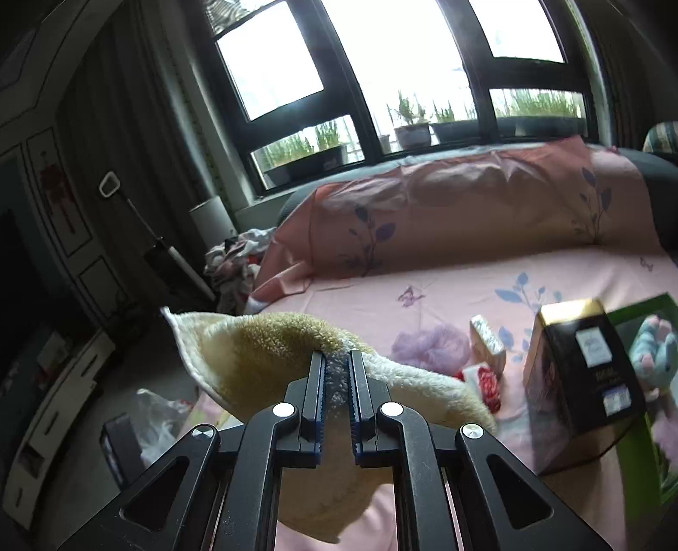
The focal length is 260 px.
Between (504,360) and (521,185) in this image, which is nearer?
(504,360)

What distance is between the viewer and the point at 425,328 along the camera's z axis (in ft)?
1.384

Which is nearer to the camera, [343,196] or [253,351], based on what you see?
[253,351]

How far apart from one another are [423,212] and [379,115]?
2.726ft

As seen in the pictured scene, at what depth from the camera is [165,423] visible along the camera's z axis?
0.653 meters

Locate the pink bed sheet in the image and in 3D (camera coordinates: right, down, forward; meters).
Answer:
(445, 296), at (0.199, 0.038, 0.467)

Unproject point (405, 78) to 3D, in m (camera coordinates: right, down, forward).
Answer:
(0.310, -0.926, 0.965)

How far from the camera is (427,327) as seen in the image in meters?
0.422

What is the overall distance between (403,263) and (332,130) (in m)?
0.915

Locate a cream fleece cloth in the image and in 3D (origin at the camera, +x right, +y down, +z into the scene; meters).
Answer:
(269, 352), at (-0.034, 0.037, 0.123)

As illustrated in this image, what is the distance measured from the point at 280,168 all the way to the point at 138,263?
1.342 m

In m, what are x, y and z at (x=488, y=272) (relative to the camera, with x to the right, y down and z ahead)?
(0.303, -0.009, 0.477)

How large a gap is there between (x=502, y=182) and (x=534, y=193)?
8.4 cm

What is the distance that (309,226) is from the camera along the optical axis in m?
0.689

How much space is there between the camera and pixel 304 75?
1002mm

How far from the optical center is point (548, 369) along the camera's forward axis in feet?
0.593

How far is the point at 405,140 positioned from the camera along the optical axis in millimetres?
1178

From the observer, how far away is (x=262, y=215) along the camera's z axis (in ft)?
4.287

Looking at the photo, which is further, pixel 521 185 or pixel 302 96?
pixel 302 96
